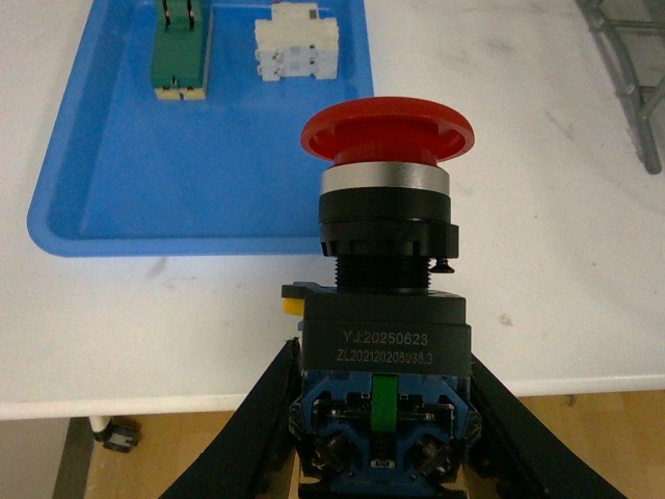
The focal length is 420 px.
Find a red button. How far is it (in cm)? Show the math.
Position in the image: (387, 136)
Endpoints: (302, 130), (473, 132)
Size in the image = √((473 - 302)² + (132 - 130)²) = 171 px
True size ≈ 3.2 cm
Distance = focal length × true size / size in the image = 420 × 3.2 / 171 = 7.9 cm
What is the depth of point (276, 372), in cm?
8.5
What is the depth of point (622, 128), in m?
0.41
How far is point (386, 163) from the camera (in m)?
0.07
